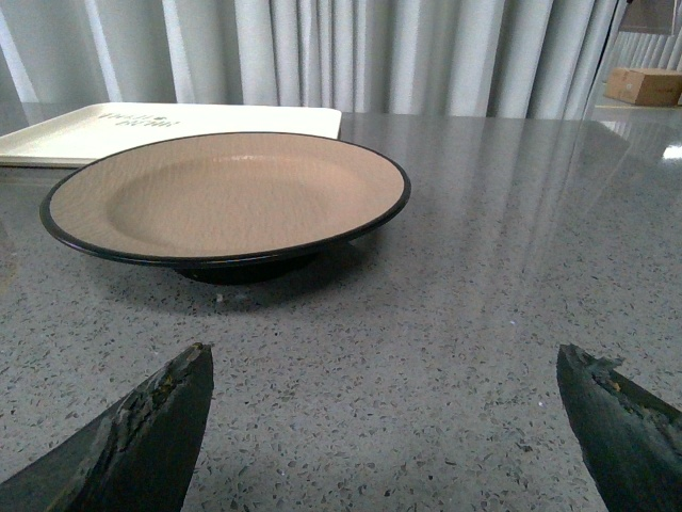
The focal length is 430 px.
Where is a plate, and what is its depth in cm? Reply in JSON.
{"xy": [225, 192], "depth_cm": 32.2}
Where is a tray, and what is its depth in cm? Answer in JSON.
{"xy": [159, 127], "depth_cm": 60.4}
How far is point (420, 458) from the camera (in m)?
0.157
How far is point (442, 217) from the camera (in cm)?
34.9
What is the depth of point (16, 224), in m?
0.326
